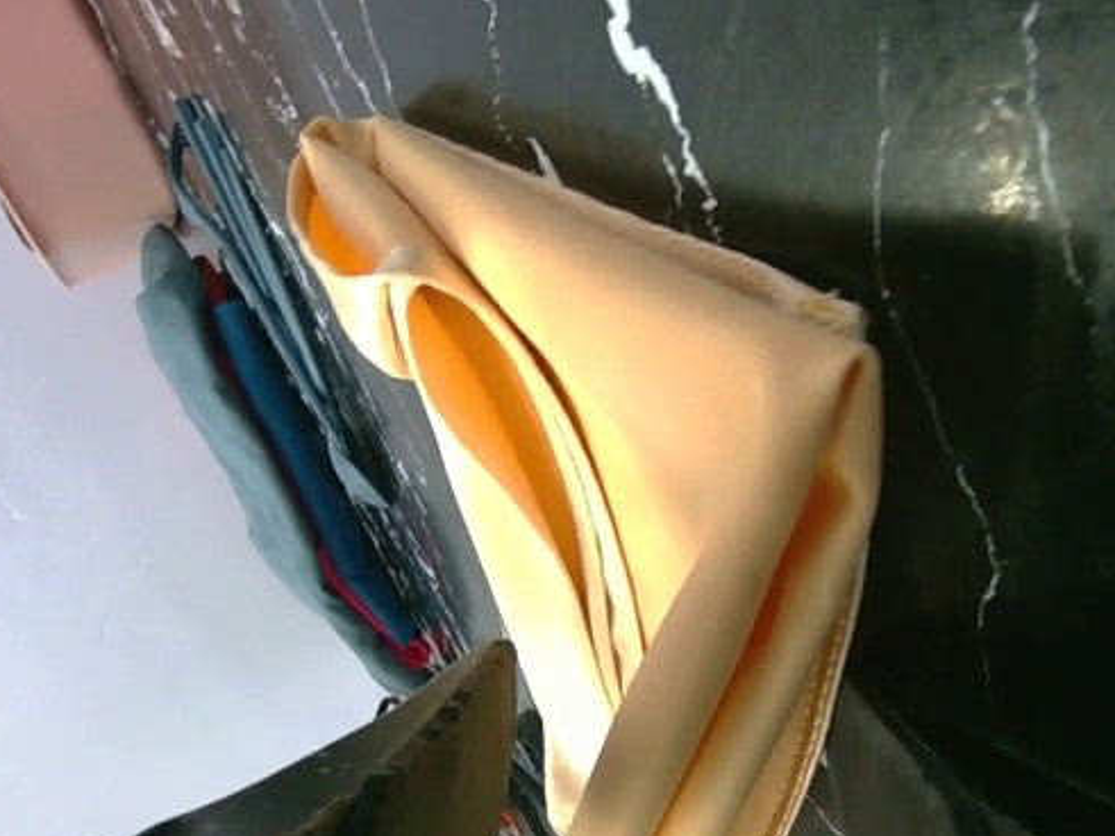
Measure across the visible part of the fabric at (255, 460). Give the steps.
Physical size ≈ 31.3 cm
Edge pixels: (141, 258), (384, 687)
Size in the image = √((384 − 141)² + (687 − 258)²) = 493 px
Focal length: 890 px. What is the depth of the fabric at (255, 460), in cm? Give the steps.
Distance = focal length × physical size / size in the image = 890 × 31.3 / 493 = 56.5 cm
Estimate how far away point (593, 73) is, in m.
0.12
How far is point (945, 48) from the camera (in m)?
0.08
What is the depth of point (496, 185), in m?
0.14
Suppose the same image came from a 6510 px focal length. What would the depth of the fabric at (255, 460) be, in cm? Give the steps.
Distance = focal length × physical size / size in the image = 6510 × 31.3 / 493 = 413.3 cm
